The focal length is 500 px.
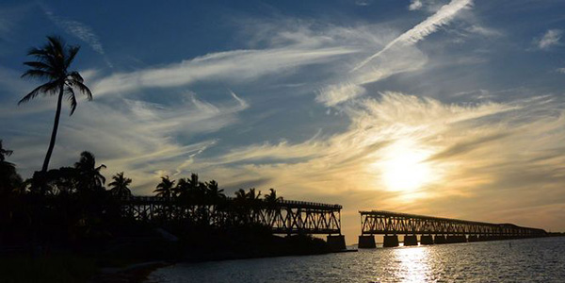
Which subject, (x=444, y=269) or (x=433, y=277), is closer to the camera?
(x=433, y=277)

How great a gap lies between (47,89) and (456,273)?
51.6 m

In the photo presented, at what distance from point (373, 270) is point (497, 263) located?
70.4 feet

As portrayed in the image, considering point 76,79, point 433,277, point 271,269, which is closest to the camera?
point 76,79

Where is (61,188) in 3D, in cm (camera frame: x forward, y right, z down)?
(6894, -3023, 638)

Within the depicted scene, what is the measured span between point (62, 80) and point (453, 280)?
145 ft

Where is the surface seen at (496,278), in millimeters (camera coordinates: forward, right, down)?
(53812, 22895, 14643)

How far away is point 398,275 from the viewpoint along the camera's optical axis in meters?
63.3

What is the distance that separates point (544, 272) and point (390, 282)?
2011 cm

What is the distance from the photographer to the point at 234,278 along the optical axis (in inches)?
2199

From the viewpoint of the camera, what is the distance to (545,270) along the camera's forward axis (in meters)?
61.9

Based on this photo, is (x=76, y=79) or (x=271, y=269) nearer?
(x=76, y=79)

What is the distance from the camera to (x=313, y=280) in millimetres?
53938

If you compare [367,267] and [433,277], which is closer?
[433,277]

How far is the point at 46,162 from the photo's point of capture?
4516 centimetres

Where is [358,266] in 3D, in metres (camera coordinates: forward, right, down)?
(79.94, 12.03, 19.81)

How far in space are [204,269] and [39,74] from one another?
37.6 m

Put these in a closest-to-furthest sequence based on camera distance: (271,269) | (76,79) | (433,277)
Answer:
(76,79) < (433,277) < (271,269)

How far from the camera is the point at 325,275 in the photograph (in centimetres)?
6062

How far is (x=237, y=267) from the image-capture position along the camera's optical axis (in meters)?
76.4

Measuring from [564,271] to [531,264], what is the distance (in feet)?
47.4

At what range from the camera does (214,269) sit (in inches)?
2835

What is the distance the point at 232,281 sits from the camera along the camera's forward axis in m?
52.3
